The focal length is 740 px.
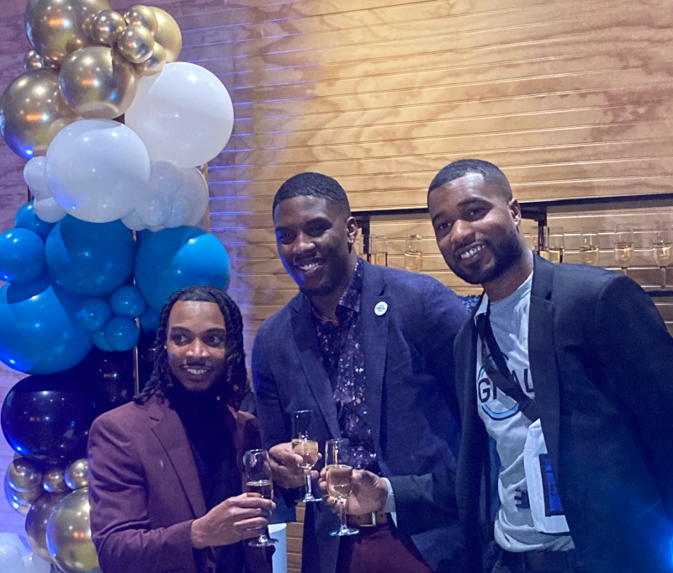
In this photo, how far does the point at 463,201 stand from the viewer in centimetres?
209

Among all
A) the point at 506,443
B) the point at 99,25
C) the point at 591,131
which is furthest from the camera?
the point at 591,131

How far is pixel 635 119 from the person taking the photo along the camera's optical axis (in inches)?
148

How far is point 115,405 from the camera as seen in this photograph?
3088 millimetres

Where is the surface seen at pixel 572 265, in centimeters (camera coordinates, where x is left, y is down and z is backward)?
(-65, -6, -203)

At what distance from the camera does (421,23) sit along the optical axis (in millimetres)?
4125

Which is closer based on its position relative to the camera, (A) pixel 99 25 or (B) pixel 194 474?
(B) pixel 194 474

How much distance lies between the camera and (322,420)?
2.45 metres

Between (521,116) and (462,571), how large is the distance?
2486 millimetres

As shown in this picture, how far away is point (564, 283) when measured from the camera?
195 centimetres

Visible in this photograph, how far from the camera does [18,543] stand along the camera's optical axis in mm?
3463

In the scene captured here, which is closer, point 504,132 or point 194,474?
point 194,474

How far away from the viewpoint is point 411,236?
3781 millimetres

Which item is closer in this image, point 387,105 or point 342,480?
point 342,480

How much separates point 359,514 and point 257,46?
314cm

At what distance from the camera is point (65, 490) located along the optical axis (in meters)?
3.12

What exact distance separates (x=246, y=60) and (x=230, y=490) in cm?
302

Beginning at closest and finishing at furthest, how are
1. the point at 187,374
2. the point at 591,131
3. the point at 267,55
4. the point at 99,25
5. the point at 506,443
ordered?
the point at 506,443 → the point at 187,374 → the point at 99,25 → the point at 591,131 → the point at 267,55

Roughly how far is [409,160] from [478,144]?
1.30 feet

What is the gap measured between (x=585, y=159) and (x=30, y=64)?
2.72 metres

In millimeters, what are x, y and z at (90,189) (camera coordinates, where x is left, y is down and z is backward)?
(921, -362, -2766)

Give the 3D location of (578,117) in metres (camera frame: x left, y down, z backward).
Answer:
(-1.26, -0.88, -3.84)

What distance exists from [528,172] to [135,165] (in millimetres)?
2110
